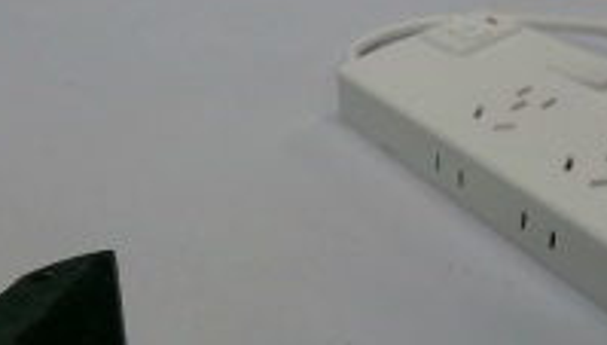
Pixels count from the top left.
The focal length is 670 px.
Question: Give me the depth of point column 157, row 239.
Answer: 252 mm

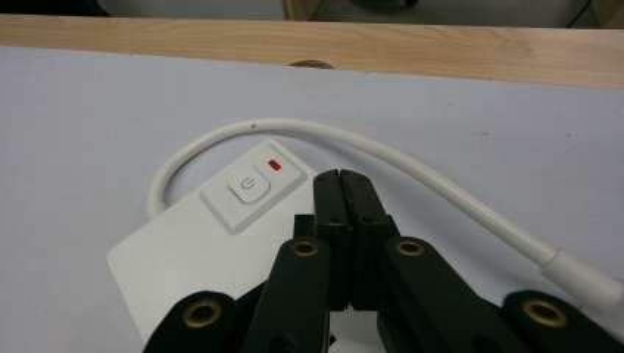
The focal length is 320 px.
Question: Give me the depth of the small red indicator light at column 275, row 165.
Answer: 136 mm

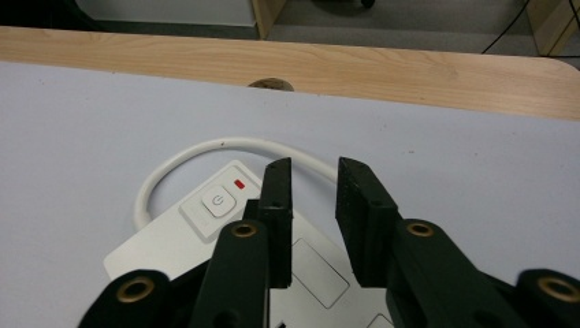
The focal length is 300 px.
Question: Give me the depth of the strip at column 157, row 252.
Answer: 141 mm

